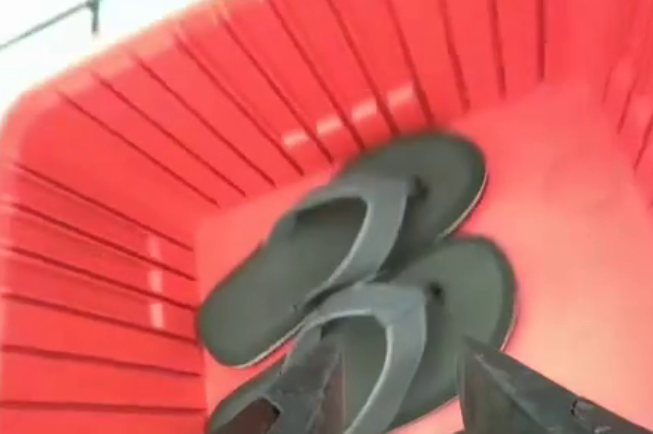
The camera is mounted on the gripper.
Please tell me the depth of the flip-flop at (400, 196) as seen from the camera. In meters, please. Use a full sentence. Measured from the camera, the flip-flop at (400, 196) is 0.361 meters away.
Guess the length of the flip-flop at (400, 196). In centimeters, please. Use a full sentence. Based on the photo, the length of the flip-flop at (400, 196) is estimated at 29.0 centimeters.
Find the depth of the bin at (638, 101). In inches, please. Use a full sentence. Measured from the camera, the bin at (638, 101) is 12.1 inches away.
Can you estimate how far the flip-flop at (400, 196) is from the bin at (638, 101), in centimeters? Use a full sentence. The real-world distance between the bin at (638, 101) and the flip-flop at (400, 196) is approximately 16.7 centimeters.
